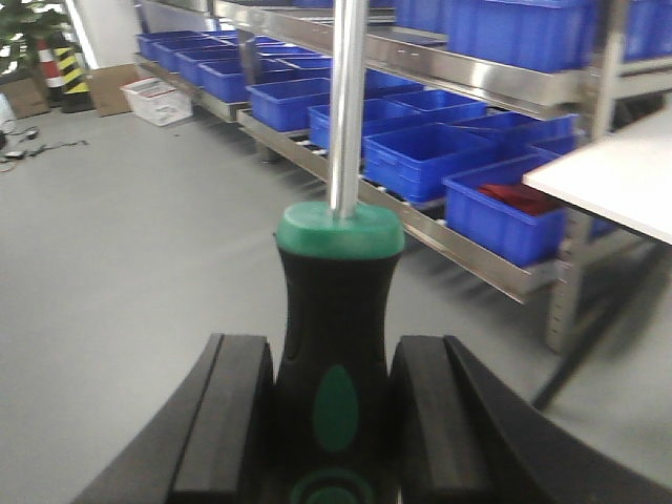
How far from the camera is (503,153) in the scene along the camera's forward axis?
196.9 cm

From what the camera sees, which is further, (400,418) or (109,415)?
(109,415)

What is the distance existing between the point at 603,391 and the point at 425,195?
793 mm

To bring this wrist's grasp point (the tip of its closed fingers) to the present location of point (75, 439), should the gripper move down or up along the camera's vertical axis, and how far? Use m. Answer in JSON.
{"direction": "down", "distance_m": 0.551}

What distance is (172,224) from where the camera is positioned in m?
2.521

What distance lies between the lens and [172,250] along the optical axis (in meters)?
2.318

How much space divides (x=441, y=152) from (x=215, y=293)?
1.072m

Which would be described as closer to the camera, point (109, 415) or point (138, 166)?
point (109, 415)

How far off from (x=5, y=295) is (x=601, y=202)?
2.173 metres

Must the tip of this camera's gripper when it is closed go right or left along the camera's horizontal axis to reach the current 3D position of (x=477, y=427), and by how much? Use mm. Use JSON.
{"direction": "right", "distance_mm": 24}

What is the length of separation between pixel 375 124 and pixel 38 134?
2.856 metres

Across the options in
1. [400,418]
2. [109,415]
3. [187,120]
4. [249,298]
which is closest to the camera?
[400,418]

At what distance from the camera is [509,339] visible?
1.689 meters

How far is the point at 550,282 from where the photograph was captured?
4.856ft

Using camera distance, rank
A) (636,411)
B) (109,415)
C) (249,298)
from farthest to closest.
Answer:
(249,298) → (109,415) → (636,411)

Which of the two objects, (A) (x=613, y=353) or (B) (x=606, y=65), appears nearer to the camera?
(B) (x=606, y=65)

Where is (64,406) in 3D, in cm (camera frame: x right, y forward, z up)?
(-82.9, 160.0, -52.4)

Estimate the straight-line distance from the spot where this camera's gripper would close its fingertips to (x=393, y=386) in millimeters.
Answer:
43

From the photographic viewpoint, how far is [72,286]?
213.9cm

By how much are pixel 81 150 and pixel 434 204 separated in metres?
2.651

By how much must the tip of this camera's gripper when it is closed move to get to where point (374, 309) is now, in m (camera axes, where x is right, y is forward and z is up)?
(0.008, -0.014, 0.015)

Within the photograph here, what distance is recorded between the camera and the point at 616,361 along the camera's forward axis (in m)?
1.580

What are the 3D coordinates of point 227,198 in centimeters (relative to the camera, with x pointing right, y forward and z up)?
(-56.7, 270.3, 18.9)

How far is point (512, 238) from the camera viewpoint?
1429 mm

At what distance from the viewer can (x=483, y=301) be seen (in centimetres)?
185.7

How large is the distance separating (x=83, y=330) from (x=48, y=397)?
30.9cm

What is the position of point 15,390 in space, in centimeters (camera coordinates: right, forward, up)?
(-102.3, 167.0, -49.3)
